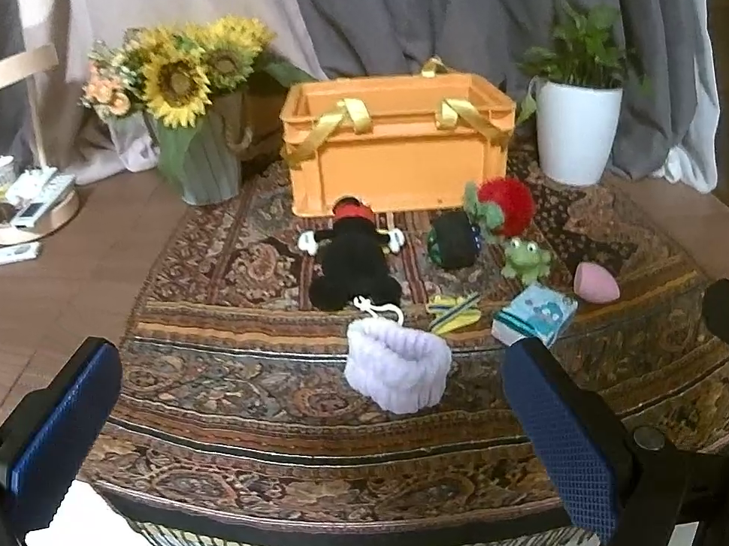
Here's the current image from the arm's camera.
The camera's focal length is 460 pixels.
Pushing it away from the image centre, which direction does the red fluffy toy go: right or left?
(A) right (B) left
Answer: (A) right
To keep the red fluffy toy in view, which half of the photo should you cover, the right or left?
(A) right (B) left
Answer: (B) left
Which way must the camera pan, left or right, for the pink sponge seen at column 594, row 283 to leave the frame without ever passing the middle?
(A) right (B) left
Answer: (B) left
If this image were displayed normally, would the pink sponge show up on the right or left half?
(A) right (B) left
Answer: (A) right
